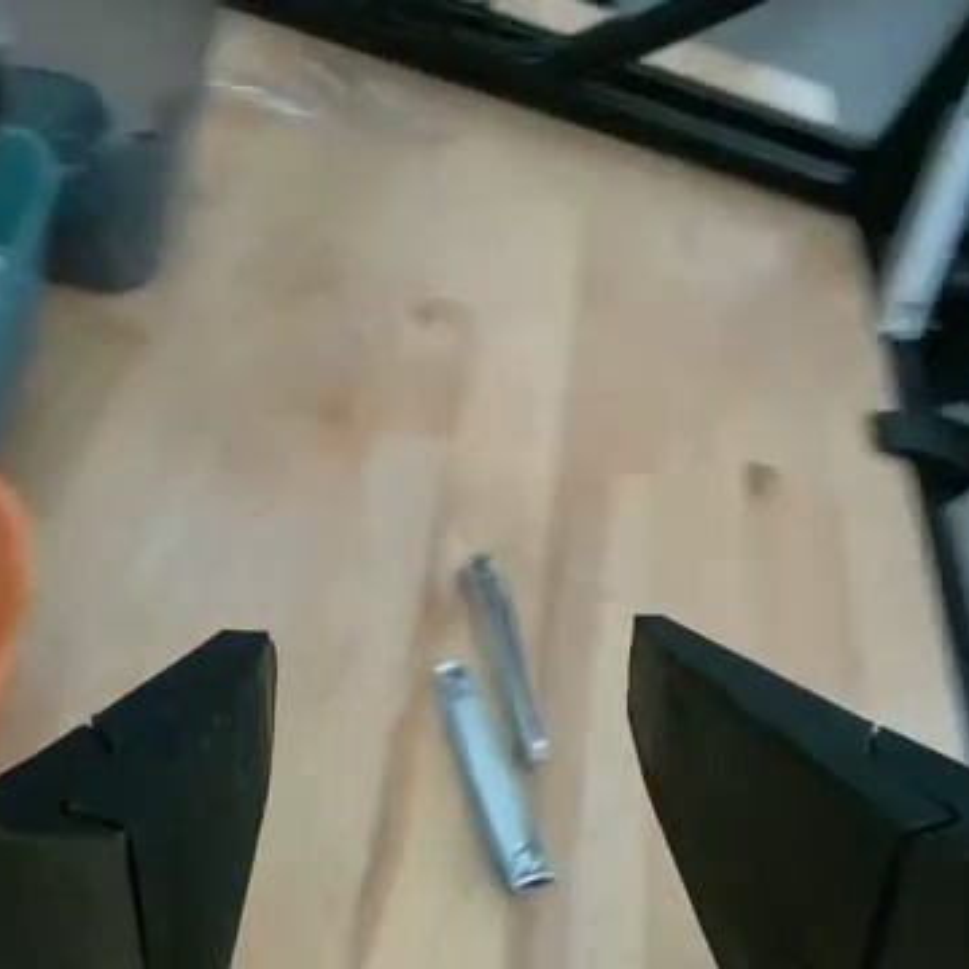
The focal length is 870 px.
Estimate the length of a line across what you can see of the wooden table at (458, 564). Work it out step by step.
Real size ≈ 40.4 cm
Opposite edges: (23, 418), (964, 735)
Apparent size = √((964 - 23)² + (735 - 418)²) = 993 px
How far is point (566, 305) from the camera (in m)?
0.46
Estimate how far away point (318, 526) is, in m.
0.34
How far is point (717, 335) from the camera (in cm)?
47.4
